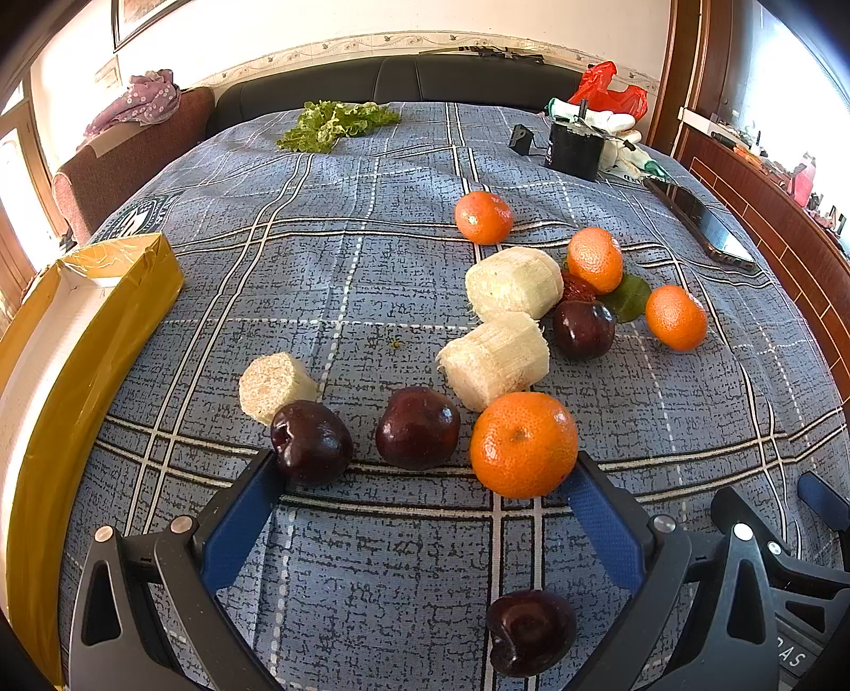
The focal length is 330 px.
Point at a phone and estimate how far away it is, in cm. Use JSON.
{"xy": [674, 195], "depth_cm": 24.9}
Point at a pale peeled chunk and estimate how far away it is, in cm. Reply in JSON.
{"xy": [503, 356], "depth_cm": 10.9}
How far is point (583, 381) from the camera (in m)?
0.133
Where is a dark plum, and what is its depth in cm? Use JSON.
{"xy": [311, 440], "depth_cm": 9.7}
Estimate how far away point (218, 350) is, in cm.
14.2
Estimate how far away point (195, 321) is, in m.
0.154
